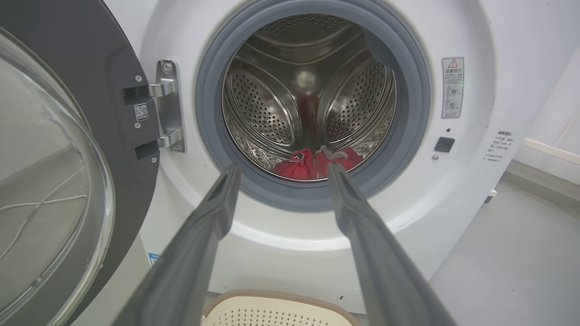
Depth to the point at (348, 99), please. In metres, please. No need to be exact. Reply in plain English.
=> The distance from the camera to the point at (348, 99) is 0.70 m.
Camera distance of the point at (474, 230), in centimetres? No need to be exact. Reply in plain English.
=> From where the picture was taken, the point at (474, 230) is about 87 cm away.
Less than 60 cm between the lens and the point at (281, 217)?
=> yes
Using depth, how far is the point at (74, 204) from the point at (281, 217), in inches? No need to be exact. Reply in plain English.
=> The point at (74, 204) and the point at (281, 217) are 12 in apart.
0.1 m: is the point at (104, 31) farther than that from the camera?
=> yes
